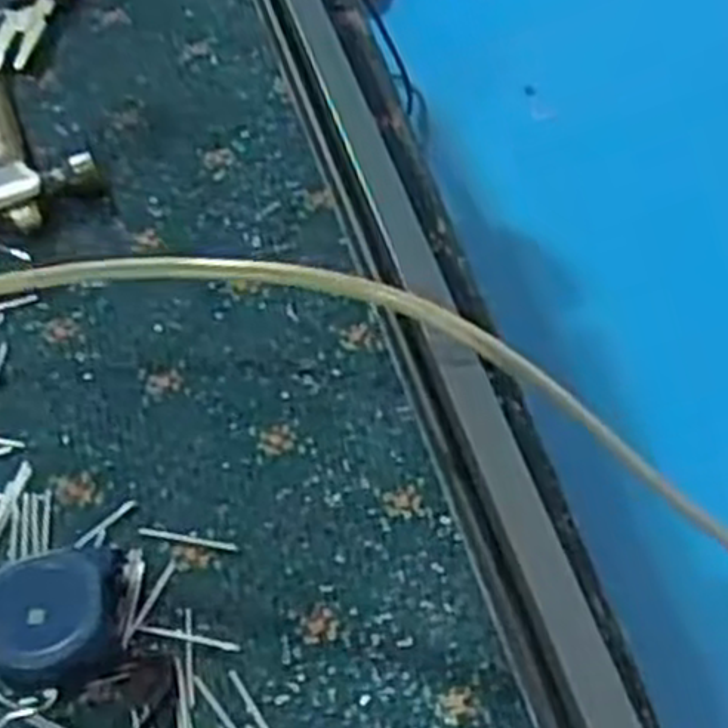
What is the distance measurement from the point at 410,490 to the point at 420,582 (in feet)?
0.174

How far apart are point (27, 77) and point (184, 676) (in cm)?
44.3

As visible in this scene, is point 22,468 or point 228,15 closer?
point 22,468

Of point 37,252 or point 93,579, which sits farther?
point 37,252

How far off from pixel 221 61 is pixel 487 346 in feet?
1.320

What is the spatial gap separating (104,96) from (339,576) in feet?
1.286

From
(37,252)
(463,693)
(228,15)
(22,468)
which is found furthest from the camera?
(228,15)

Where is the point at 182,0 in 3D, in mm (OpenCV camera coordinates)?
(-122, -245, 835)

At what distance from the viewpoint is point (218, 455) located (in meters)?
0.599

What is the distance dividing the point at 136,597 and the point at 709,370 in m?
1.472

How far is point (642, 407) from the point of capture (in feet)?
5.999

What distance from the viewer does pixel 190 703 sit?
512 mm

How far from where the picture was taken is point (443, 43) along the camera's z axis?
78.84 inches

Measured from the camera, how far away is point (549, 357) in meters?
1.760

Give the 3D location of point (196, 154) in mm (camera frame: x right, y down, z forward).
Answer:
(-103, -127, 743)

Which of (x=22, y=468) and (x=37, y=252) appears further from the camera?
(x=37, y=252)

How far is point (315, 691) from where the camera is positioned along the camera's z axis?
0.509 m

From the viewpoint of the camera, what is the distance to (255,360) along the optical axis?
633 mm

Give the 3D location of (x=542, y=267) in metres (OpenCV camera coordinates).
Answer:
(0.275, -0.145, 1.782)

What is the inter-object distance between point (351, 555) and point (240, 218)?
24.1 centimetres

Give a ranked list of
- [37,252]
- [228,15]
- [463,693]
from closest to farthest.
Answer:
[463,693], [37,252], [228,15]

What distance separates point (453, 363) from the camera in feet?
1.548

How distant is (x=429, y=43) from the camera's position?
1977 mm
